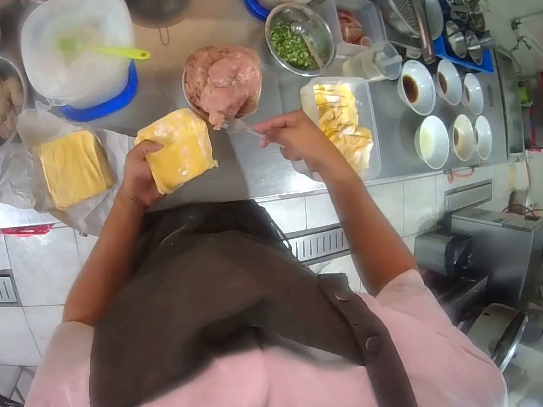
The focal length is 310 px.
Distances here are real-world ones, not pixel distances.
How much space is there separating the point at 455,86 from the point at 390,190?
121.2cm

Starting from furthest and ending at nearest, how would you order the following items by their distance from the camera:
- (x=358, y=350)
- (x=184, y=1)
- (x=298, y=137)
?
(x=184, y=1) → (x=298, y=137) → (x=358, y=350)

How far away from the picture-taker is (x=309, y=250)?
70.87 inches

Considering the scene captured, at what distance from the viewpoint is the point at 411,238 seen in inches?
90.11

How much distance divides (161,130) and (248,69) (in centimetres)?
18.3

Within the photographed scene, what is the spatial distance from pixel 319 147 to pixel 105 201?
404mm

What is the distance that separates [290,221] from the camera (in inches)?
68.55

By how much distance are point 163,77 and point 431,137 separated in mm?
814

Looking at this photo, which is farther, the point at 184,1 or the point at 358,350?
the point at 184,1

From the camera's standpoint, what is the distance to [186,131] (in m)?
0.502

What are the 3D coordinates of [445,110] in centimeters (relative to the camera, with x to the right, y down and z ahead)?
(60.7, -30.1, 89.1)

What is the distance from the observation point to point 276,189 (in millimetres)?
705

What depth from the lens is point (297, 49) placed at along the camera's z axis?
0.639 m

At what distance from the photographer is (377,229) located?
0.412m

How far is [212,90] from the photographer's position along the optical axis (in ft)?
1.567

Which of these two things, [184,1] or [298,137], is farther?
[184,1]

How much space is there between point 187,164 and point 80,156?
206 millimetres

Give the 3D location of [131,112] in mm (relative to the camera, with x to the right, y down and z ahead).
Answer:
(-271, -175, 531)

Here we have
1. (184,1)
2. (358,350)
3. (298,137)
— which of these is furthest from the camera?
(184,1)

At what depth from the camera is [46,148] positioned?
0.449m

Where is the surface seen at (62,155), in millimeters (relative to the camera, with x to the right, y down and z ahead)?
(-382, -83, 461)

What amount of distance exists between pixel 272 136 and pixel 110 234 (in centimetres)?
30.3
